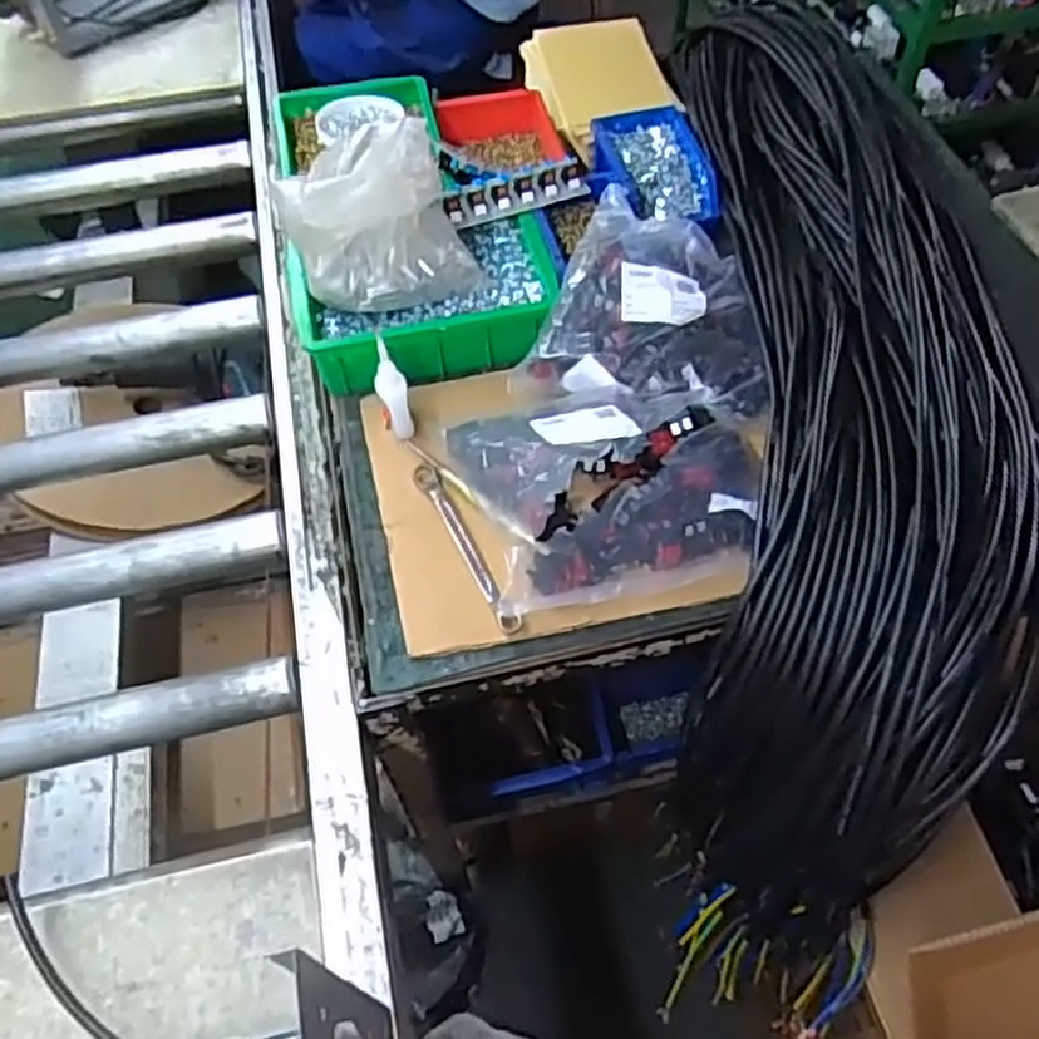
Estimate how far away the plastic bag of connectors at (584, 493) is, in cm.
75.7
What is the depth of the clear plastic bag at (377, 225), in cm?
84.3
